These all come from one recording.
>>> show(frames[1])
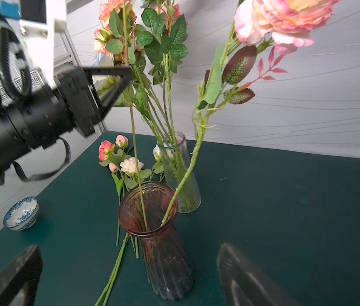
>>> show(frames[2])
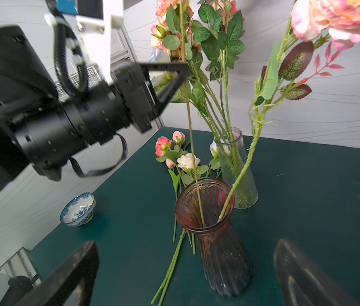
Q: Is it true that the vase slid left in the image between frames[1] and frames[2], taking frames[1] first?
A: no
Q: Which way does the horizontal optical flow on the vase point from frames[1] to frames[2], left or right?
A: right
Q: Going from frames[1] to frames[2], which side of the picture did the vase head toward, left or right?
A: right
